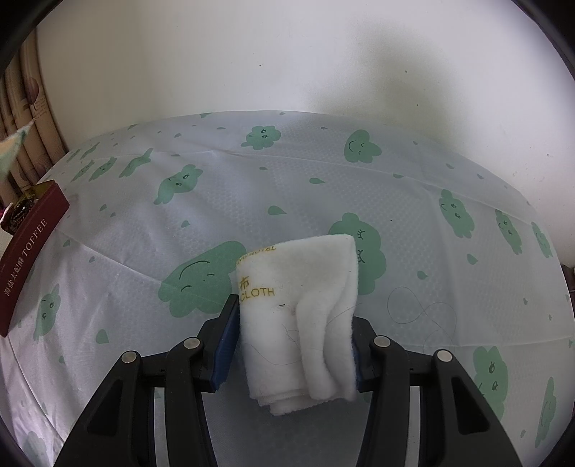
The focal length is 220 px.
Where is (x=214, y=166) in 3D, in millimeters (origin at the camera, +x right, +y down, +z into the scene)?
(-76, -82, 218)

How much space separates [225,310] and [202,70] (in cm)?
38.3

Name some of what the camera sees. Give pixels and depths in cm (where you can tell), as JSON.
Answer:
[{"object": "dark red box", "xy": [25, 258]}, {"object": "pale tablecloth", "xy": [287, 179], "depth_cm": 19.8}, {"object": "beige curtain", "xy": [25, 118]}, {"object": "plain white wall", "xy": [251, 54], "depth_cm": 23.7}, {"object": "folded white cloth", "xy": [298, 323], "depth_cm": 8.8}]

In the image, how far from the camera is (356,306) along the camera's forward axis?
121mm

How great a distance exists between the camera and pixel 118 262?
14.3 centimetres

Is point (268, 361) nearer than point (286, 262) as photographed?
Yes

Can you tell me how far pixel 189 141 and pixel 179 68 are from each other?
18.0cm

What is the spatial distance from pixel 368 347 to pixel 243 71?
372 millimetres

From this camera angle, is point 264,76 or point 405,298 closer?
point 405,298

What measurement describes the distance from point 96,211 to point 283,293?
24.8cm

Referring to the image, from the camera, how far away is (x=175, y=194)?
0.19 m

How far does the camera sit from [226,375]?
7.5cm

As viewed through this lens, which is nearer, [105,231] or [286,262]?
[286,262]

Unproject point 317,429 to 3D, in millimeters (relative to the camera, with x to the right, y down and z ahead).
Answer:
(15, 91, 79)

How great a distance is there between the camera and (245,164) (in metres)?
0.22

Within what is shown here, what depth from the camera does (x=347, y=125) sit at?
0.27 metres

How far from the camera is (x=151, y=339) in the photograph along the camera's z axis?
0.354 ft

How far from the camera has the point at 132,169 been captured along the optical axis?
237 millimetres
